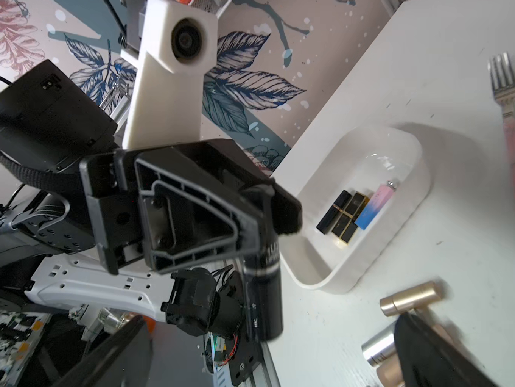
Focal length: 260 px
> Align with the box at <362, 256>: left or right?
Right!
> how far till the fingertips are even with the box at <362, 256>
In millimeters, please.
Estimated 192 mm.
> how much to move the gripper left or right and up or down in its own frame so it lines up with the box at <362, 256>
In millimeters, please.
Move 113 mm right and 139 mm down.
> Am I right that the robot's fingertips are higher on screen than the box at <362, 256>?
No.
